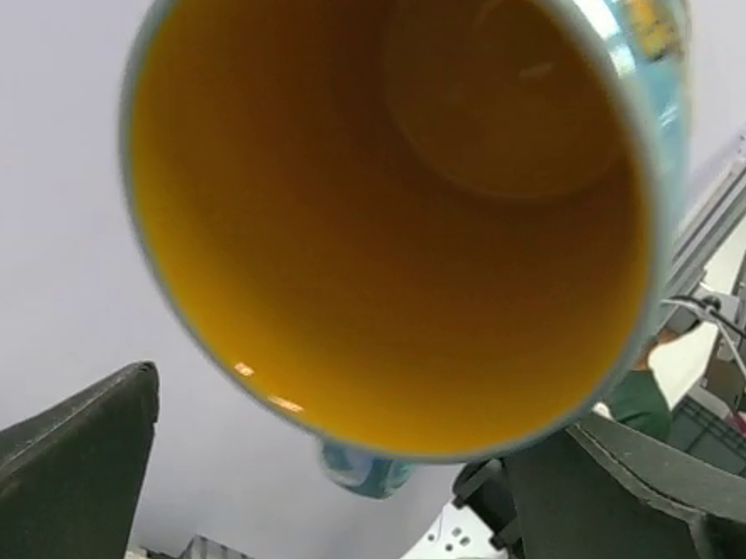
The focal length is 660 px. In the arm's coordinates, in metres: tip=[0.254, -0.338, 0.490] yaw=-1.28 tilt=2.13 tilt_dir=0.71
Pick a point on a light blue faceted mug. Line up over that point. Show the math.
Light blue faceted mug: pixel (406, 101)
Spot straight below the gripper: (324, 379)
Error right in the image ≈ -0.018 m (measured parallel to the ground, though from here the point appears right of the landing spot)
Error up in the image ≈ 0.029 m
Image right, in the arm's axes = (cos(yaw), sin(yaw)) = (cos(-1.28), sin(-1.28)) = (0.287, -0.958)
Image up, in the arm's axes = (-sin(yaw), cos(yaw)) = (0.958, 0.287)
Move = error right × image right + error up × image up = -0.018 × (0.287, -0.958) + 0.029 × (0.958, 0.287) = (0.023, 0.026) m
New position = tip + move = (0.254, -0.338) + (0.023, 0.026) = (0.277, -0.312) m
Length of the move = √(0.023² + 0.026²) = 0.035 m
Already lined up (within 0.02 m)? 0.035 ≥ 0.02, so no
